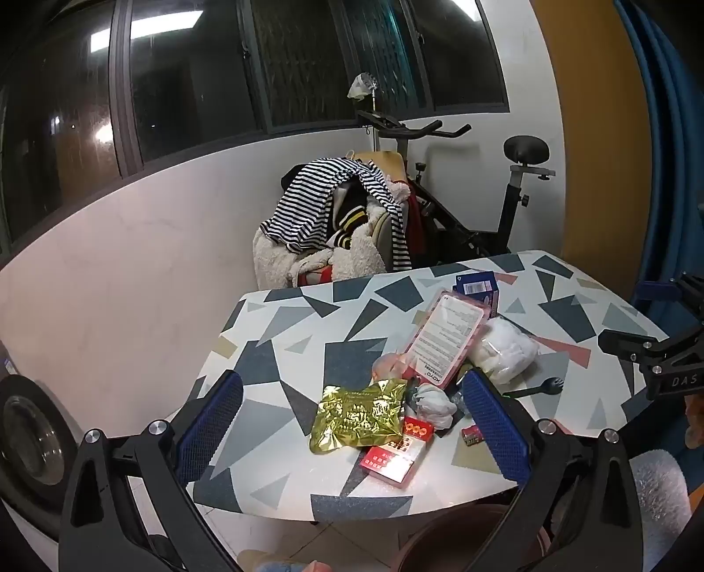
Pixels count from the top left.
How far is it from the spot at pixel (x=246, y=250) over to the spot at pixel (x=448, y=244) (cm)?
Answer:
94.9
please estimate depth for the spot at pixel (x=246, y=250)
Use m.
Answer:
1.154
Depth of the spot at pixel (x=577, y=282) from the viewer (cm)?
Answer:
49.9
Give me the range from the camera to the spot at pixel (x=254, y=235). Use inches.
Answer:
46.0
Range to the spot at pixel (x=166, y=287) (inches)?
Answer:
36.0
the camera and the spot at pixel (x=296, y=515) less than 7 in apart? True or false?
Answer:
false
